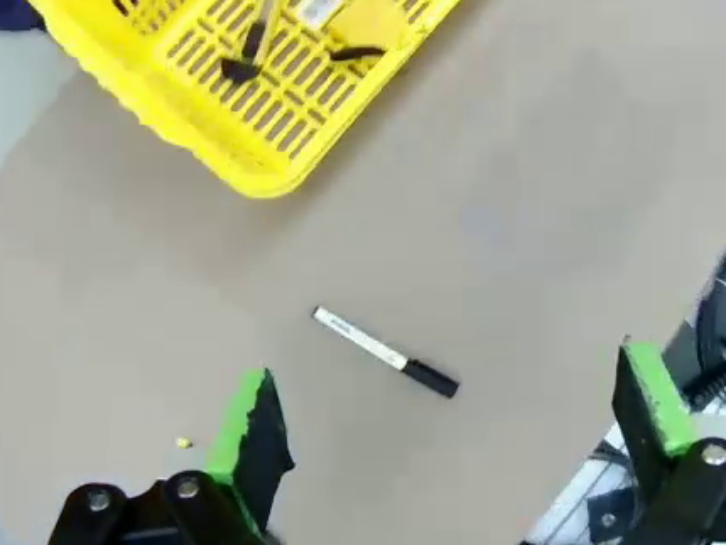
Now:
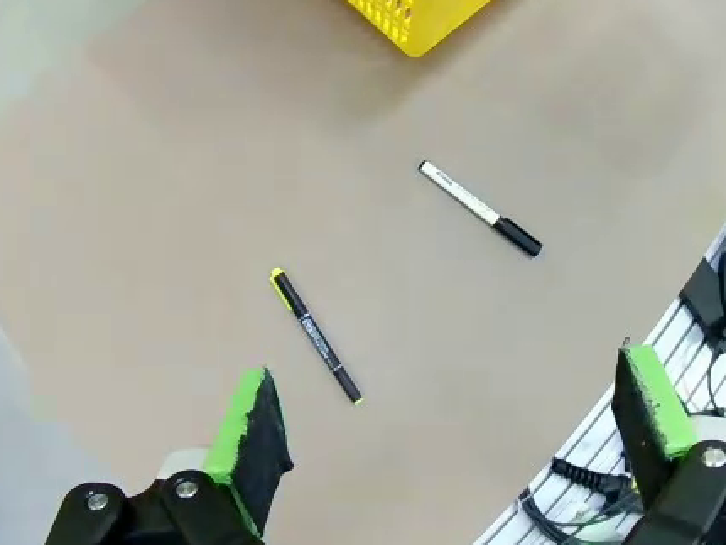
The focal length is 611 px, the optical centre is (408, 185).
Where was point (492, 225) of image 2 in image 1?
[400, 370]
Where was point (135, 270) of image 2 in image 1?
[59, 438]
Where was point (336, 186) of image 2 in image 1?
[227, 343]
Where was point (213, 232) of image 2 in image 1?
[117, 399]
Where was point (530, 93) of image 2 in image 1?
[442, 197]
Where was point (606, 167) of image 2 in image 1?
[538, 276]
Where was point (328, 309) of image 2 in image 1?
hidden
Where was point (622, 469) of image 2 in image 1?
[582, 538]
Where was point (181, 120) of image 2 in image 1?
[67, 284]
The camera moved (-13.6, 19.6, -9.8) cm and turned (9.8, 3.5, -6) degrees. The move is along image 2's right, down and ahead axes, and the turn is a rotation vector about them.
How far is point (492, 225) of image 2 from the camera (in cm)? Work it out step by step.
Match in image 1: (400, 370)
Lens distortion: small
With the camera's turn undone = (400, 370) rotated by (-9.8, -3.5, 6) degrees = (334, 488)
Parallax in y = 488 - 225 = 263 px
Pixels from centre = 488 - 185 = 303 px
Depth = (focal length · move down - pixels from centre · move ahead) / parallax = (611 · 19.6 - 303 · (-9.8)) / 263 = (11975.6 - (-2969.4)) / 263 = 14945 / 263 = 56.8 cm
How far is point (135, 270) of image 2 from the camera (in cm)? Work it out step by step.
Match in image 1: (59, 438)
Lens distortion: too large to triangulate
Depth ≈ 49.8 cm
